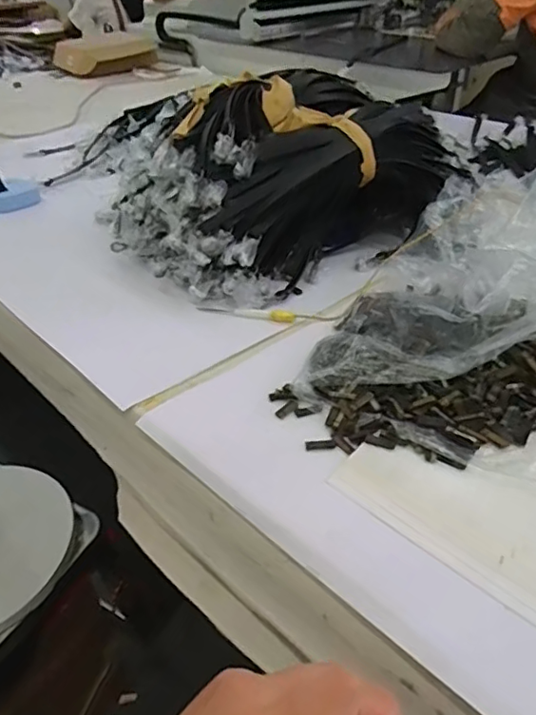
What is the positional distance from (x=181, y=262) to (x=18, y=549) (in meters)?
0.446

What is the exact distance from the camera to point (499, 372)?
58.1 cm

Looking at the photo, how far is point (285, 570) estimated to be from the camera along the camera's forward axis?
1.514ft

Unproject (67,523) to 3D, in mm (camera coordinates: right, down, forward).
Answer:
(-284, 234, 790)

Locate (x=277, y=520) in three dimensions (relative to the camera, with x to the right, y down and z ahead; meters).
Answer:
(0.008, 0.139, 0.476)

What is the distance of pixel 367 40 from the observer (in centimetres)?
206.1

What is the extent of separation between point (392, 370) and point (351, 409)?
61 mm

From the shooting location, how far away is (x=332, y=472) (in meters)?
0.514

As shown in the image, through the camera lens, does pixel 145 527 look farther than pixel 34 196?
No

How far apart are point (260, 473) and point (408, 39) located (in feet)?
5.982

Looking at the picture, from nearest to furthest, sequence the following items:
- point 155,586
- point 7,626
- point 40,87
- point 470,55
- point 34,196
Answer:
point 7,626
point 155,586
point 34,196
point 470,55
point 40,87

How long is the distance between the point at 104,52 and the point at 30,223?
1.193 meters

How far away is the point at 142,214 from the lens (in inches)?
32.91

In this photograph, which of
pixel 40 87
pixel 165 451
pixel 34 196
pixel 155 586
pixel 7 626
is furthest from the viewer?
pixel 40 87

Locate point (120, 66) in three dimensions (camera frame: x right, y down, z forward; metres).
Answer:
(-0.530, -1.044, 2.005)

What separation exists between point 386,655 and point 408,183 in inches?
27.18

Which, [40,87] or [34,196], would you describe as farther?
[40,87]

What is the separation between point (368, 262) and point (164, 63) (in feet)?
5.205

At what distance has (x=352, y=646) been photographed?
0.416 metres

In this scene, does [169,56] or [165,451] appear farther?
[169,56]

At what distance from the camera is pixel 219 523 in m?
0.501

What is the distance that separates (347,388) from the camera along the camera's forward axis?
1.918ft

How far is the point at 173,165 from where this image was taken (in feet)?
2.527
